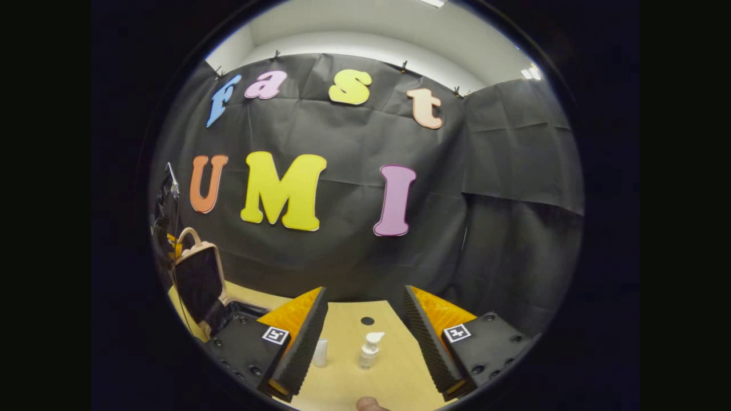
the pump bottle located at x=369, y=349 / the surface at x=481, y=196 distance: 90.7 cm
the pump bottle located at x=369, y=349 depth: 36.3 cm
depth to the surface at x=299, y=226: 69.2 cm
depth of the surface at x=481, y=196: 82.2 cm
